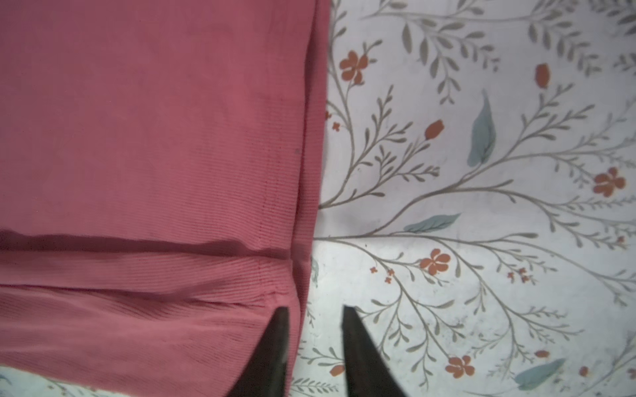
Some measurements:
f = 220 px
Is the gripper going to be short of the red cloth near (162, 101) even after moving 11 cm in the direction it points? no
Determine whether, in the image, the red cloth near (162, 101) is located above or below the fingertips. above
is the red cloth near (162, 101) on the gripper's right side no
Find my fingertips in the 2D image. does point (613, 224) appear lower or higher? higher
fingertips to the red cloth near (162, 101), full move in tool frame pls left: 7.4 cm, up: 7.6 cm, forward: 5.5 cm
